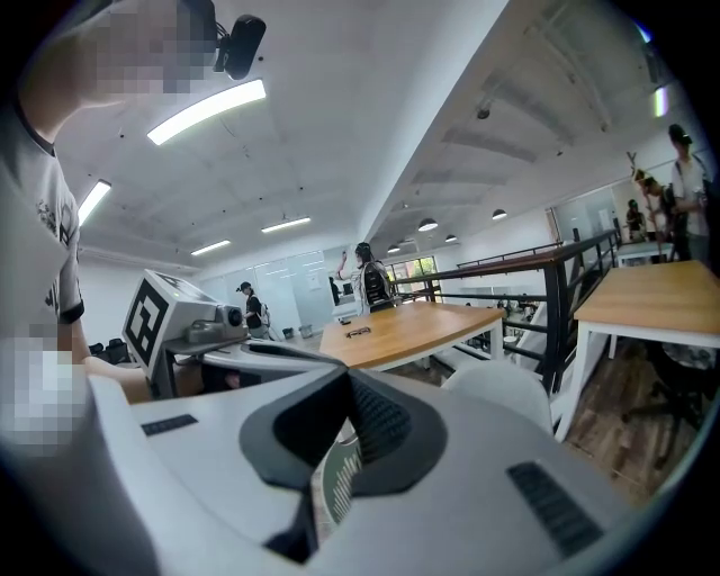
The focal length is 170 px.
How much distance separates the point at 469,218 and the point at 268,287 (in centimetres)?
786.4

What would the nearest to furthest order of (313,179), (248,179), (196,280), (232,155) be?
(232,155)
(248,179)
(313,179)
(196,280)

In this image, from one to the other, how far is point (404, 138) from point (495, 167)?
14.938 ft

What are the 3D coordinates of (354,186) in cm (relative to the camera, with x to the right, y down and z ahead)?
(2.2, -236.9, 364.4)

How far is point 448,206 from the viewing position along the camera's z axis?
581.0cm

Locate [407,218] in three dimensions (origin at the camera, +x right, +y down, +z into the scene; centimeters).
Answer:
(192.8, -246.1, 571.4)

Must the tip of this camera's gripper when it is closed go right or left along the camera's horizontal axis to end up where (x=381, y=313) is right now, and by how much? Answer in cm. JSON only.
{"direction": "right", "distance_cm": 25.0}

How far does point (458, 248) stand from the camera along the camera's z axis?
6873 millimetres

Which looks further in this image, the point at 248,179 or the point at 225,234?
the point at 225,234

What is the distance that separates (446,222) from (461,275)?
648.8 cm

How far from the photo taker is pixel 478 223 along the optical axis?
568.9 centimetres

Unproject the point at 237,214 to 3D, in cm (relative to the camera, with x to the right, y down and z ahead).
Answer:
(-304.0, -191.7, 376.4)

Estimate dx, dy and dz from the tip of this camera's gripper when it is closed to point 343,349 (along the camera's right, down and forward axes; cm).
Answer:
(-4.4, 25.6, 71.3)

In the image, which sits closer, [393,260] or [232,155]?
[232,155]

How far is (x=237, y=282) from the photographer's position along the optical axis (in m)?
4.49

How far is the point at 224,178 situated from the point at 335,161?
2.25 meters

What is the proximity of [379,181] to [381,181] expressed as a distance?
9.1cm

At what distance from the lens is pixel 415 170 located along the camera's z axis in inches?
60.14

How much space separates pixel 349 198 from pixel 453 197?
3663 mm

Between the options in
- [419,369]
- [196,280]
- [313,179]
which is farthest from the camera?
[196,280]

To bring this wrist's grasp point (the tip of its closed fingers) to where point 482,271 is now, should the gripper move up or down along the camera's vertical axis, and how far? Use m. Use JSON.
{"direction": "up", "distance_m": 0.160}

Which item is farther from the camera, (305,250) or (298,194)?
(305,250)

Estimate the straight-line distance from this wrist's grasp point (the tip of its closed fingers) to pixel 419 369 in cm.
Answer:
187.8

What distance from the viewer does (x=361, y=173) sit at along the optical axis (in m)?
2.97

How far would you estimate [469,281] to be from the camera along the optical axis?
647.7 cm

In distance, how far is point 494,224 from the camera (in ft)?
16.70

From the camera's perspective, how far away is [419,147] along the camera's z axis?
1.18 meters
